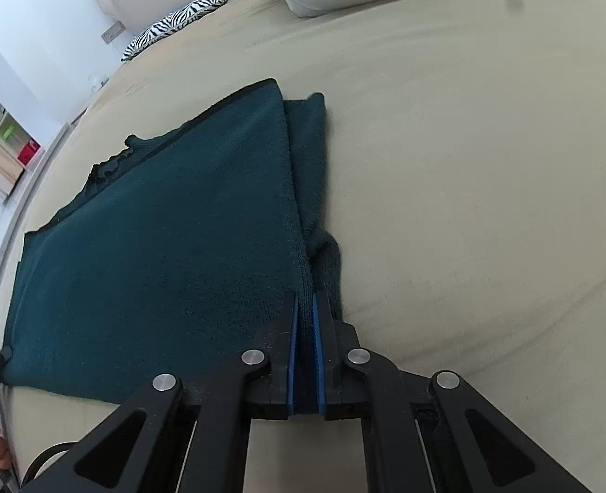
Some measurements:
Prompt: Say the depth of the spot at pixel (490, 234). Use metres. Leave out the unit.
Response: 0.118

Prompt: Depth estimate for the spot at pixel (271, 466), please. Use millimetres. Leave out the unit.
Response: 104

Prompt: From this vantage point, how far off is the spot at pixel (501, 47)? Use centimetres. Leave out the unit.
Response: 17.4

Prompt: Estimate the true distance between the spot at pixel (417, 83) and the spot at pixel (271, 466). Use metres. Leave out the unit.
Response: 0.263

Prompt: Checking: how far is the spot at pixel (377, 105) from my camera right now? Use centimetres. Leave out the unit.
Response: 18.5

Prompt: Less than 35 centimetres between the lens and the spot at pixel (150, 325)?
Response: yes

